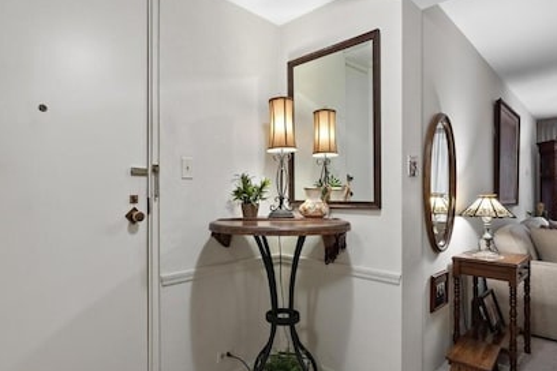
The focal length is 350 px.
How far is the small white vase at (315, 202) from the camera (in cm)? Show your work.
Endpoints: (298, 208), (329, 208)
Real size ≈ 17.7 cm
Apparent size = 329 - 298 = 31 px
Depth = focal length * real size / apparent size = 350 * 17.7 / 31 = 199.8 cm
